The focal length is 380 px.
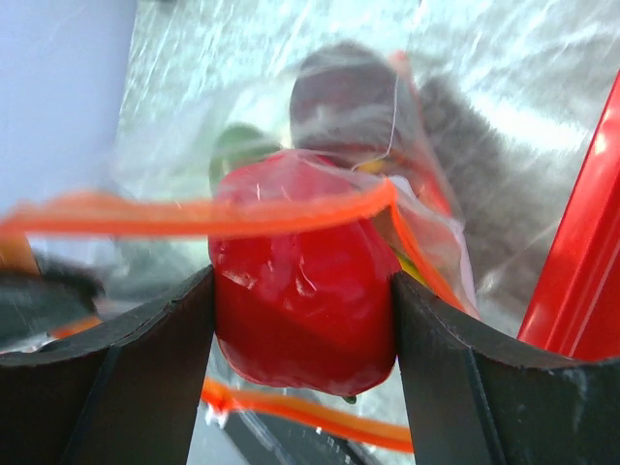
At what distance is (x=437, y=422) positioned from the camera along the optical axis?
0.086 metres

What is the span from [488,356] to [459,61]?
0.258 meters

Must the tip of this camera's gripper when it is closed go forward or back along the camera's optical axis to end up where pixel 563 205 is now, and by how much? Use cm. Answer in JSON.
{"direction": "forward", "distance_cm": 8.1}

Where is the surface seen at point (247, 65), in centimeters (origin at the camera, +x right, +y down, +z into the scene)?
(-7.7, -18.2, 41.9)

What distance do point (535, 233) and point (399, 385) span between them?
15.8 cm

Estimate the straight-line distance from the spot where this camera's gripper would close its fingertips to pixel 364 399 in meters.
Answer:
0.228

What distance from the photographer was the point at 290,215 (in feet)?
0.413

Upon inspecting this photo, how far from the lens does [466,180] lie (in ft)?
0.878

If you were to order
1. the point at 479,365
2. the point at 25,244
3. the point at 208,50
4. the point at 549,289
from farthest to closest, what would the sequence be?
the point at 208,50, the point at 549,289, the point at 25,244, the point at 479,365

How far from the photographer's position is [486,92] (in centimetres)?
25.7

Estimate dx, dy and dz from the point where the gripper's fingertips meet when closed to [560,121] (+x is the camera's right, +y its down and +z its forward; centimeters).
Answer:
(15.3, -8.5, 8.0)

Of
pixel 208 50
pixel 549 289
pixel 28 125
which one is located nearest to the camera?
pixel 549 289

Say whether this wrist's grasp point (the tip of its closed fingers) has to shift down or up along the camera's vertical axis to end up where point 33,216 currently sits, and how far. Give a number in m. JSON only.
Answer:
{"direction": "up", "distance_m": 0.022}

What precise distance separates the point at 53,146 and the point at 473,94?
659 millimetres

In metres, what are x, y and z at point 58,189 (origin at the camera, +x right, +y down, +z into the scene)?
(-0.454, -0.072, 0.661)

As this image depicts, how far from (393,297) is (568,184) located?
16.5 centimetres

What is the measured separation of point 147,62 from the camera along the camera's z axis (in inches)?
22.51

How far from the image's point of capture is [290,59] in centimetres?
37.7

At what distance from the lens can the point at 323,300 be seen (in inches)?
4.76

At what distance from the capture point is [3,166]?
593mm

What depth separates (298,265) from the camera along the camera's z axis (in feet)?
0.404

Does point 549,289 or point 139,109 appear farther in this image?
point 139,109

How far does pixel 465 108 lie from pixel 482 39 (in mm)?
46

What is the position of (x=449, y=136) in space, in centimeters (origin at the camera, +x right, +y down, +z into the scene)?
(9.6, -6.8, 27.5)

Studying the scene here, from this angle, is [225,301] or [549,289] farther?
[549,289]

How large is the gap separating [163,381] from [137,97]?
615 millimetres
